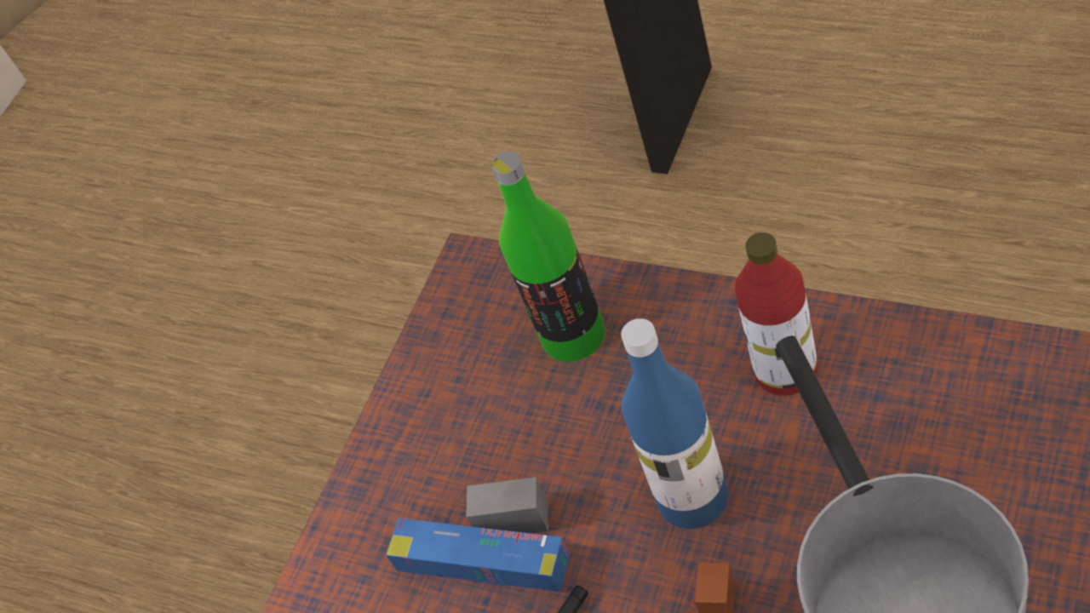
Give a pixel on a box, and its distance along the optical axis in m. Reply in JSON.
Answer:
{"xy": [479, 554], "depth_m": 1.515}

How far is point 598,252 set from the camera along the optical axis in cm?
293.4

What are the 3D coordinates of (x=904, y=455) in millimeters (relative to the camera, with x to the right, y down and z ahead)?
(368, 152, 1508)

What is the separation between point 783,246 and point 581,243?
405mm

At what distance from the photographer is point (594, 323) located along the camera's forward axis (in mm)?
1654

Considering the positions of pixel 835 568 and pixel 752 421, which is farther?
pixel 752 421

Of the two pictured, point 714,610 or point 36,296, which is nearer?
point 714,610

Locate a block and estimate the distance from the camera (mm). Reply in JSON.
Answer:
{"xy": [508, 506], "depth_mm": 1524}

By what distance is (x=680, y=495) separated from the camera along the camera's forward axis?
1.460 m

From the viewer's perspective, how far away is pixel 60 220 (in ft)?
11.064

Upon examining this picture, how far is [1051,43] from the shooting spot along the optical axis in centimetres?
297.1

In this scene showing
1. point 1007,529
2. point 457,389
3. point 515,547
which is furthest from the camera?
point 457,389

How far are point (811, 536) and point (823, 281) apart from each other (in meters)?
1.447

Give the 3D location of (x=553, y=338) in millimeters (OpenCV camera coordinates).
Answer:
(10, 36, 1645)

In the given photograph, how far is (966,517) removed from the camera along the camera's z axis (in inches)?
54.44

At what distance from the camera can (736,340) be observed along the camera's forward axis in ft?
5.386

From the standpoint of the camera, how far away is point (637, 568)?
1.505 meters

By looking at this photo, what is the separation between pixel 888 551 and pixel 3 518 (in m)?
2.026

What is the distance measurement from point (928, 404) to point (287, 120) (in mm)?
2168
